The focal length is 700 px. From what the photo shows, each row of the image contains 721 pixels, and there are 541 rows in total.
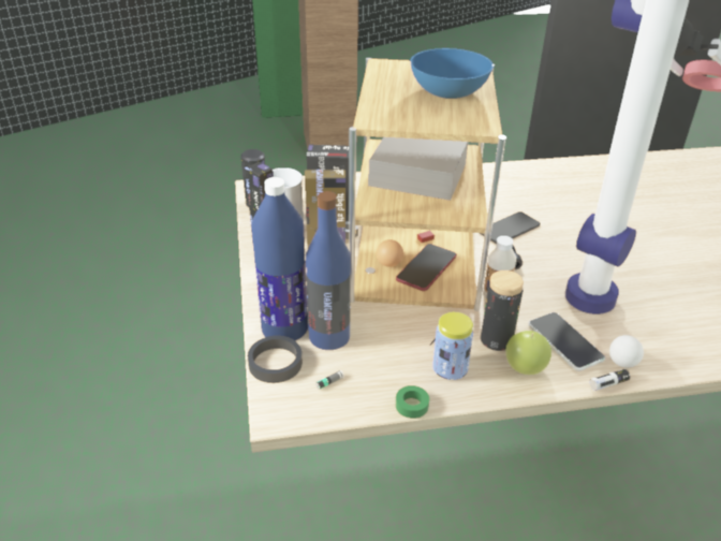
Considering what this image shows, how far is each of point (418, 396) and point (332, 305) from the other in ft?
0.699

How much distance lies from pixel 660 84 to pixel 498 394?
561 mm

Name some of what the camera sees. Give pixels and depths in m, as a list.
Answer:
- bowl [451, 69]: 1.320 m
- phone [426, 267]: 1.438 m
- bottle [328, 280]: 1.172 m

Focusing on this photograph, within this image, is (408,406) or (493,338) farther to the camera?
(493,338)

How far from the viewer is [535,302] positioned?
4.545ft

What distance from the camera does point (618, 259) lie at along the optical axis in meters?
1.271

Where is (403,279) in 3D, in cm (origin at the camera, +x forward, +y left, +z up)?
(140.5, -8.7, -1.8)

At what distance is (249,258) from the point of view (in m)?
1.490

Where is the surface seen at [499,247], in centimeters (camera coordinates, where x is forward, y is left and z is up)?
(132.2, -26.3, 4.4)

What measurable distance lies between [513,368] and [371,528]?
3.165 ft

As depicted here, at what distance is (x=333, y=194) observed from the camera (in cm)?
112.1

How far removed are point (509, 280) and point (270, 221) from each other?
41.7 cm

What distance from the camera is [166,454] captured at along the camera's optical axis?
2168 millimetres

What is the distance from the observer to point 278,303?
1225mm

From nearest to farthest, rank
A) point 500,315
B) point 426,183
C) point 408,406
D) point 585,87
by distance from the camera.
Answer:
point 408,406, point 500,315, point 426,183, point 585,87

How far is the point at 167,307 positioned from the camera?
2723 millimetres

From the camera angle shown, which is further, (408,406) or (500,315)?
(500,315)

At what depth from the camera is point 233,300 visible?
2.764m
